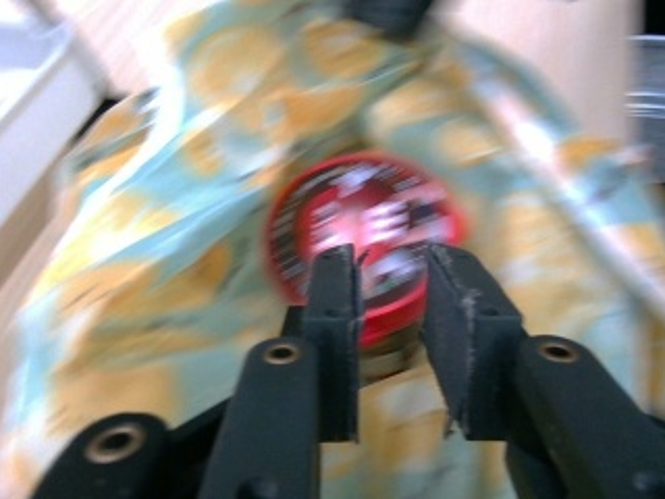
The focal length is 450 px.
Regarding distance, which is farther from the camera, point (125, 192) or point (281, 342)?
point (125, 192)

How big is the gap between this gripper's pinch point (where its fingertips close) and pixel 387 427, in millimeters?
56

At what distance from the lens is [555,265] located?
0.149 meters

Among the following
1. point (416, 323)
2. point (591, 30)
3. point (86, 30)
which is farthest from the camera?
point (86, 30)

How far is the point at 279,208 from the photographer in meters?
0.160

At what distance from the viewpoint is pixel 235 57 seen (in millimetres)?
193

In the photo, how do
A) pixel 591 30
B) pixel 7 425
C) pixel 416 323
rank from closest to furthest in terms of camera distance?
pixel 416 323 < pixel 7 425 < pixel 591 30

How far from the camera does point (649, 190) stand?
149 millimetres

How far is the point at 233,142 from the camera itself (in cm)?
18.5

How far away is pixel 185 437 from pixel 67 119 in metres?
0.243

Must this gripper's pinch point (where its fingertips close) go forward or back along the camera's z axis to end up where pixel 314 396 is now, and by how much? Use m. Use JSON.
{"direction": "back", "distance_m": 0.051}

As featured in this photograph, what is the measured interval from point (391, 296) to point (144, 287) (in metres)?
0.083

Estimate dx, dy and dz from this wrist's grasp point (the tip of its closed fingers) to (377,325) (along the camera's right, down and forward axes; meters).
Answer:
(-0.002, 0.016, 0.025)

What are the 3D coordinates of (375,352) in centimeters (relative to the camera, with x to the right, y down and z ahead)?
(1.4, 3.3, 14.7)

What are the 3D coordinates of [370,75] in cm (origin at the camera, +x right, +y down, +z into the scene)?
(1.7, -7.6, 19.6)

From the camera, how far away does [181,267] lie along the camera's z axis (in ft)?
0.525

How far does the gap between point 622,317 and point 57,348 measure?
0.593 feet

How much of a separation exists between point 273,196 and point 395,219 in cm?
5.0

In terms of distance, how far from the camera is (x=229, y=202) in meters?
0.165

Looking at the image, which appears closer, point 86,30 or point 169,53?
point 169,53

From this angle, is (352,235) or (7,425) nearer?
(352,235)

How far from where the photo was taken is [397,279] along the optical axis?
139 millimetres

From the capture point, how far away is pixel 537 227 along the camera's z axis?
0.154 metres

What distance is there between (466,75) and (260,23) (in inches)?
3.54

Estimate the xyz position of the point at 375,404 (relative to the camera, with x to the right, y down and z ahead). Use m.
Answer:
(0.014, 0.050, 0.144)

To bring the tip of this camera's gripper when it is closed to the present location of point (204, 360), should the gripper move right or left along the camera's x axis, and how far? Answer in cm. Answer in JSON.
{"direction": "left", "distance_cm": 5.9}

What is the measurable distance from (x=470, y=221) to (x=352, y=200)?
46 mm
